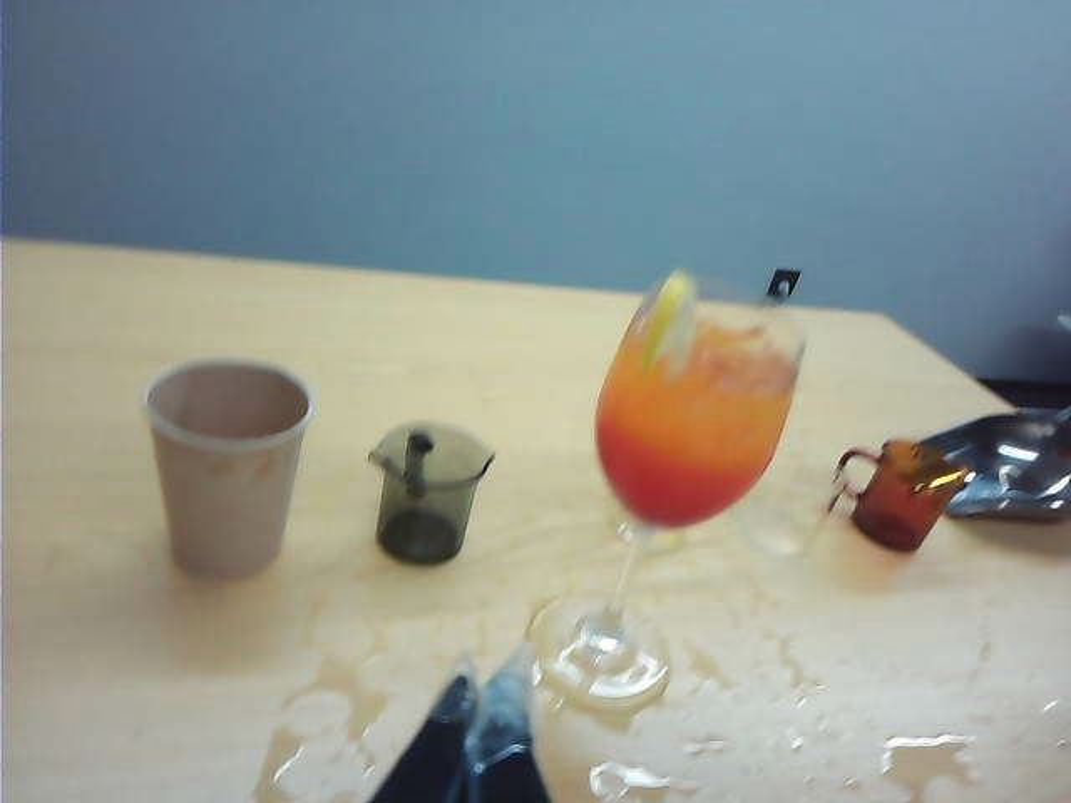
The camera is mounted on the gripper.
the beige paper cup end-to-end length = 0.107 metres
estimated depth of the beige paper cup = 0.392 metres
